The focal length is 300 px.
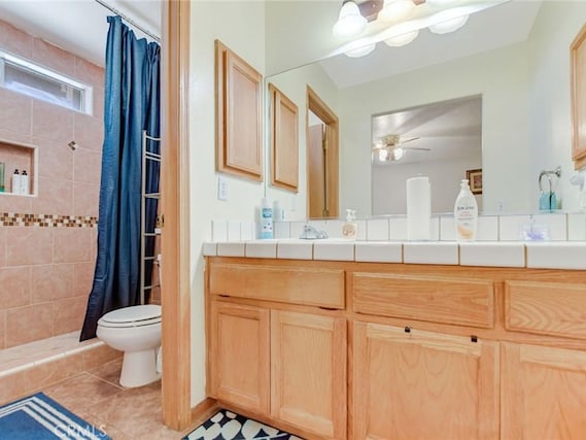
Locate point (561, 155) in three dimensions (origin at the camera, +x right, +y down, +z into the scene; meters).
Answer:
(1.05, -0.25, 1.24)

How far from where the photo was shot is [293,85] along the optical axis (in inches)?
72.2

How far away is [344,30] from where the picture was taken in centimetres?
163

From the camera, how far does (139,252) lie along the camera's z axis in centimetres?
225

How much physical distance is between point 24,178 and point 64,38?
109 centimetres

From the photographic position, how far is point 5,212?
201cm

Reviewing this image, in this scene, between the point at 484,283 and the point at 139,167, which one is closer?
the point at 484,283

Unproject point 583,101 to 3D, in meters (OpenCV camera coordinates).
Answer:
(1.07, -0.44, 1.17)

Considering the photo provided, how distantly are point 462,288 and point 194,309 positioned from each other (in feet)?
3.43

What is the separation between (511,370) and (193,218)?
1.21m

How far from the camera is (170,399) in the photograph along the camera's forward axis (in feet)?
4.15

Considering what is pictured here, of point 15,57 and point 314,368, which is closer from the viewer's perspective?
point 314,368

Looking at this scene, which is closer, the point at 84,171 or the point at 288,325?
the point at 288,325

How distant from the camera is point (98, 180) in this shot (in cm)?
256

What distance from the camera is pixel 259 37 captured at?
5.96ft

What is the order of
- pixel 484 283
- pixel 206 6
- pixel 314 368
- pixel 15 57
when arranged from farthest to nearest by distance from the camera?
pixel 15 57, pixel 206 6, pixel 314 368, pixel 484 283

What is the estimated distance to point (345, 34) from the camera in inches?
64.8

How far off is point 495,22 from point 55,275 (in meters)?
3.15

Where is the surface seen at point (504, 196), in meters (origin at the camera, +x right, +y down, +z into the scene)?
(0.90, -0.10, 1.35)

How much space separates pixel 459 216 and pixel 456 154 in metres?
0.35

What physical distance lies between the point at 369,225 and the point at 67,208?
2.32 meters

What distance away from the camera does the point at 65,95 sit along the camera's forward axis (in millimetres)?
2405

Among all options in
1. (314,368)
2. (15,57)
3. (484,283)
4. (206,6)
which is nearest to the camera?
(484,283)
